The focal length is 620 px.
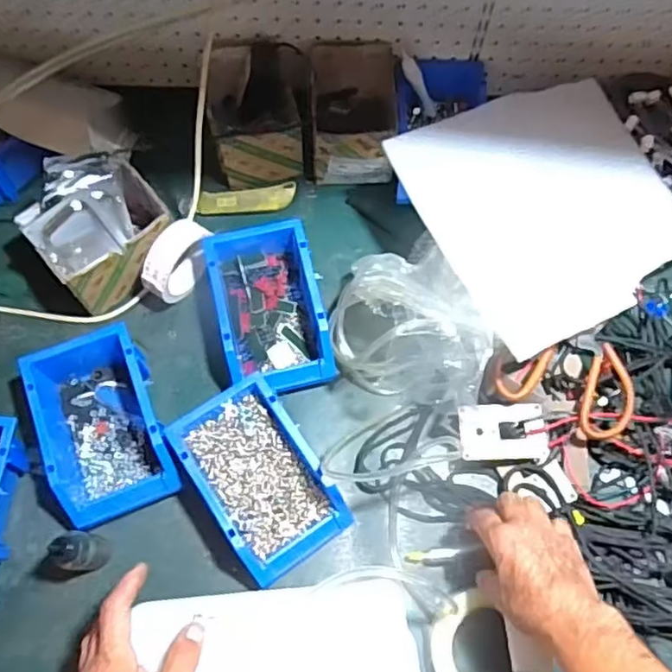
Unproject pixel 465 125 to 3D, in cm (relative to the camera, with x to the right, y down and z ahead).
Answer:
(14.9, -24.2, 72.0)

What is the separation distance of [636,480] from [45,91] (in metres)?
0.850

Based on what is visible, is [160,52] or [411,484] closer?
[411,484]

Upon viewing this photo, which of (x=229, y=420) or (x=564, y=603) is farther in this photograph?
(x=229, y=420)

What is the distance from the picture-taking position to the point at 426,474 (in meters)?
0.694

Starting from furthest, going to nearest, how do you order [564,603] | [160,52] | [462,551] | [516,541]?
[160,52]
[462,551]
[516,541]
[564,603]

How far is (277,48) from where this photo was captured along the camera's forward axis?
0.771 metres

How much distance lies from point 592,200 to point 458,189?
16.5 centimetres

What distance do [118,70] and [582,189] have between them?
0.613 m

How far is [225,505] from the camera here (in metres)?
0.639

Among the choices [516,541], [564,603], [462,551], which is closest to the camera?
[564,603]

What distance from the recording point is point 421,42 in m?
0.780

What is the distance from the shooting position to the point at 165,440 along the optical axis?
0.628 m

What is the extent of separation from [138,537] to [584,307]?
542 millimetres

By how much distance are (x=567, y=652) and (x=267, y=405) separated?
1.135 feet

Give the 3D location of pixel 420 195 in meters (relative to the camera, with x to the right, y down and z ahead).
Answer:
(0.091, -0.152, 0.676)

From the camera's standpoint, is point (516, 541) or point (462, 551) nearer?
point (516, 541)

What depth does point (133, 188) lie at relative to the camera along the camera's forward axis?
0.789 metres

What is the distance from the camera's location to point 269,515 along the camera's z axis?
2.097ft

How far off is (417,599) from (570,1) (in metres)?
0.694

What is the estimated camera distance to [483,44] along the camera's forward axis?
0.787 meters

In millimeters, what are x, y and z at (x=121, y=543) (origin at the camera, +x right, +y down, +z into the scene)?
(-230, 223, 668)

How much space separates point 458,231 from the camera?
0.680 metres
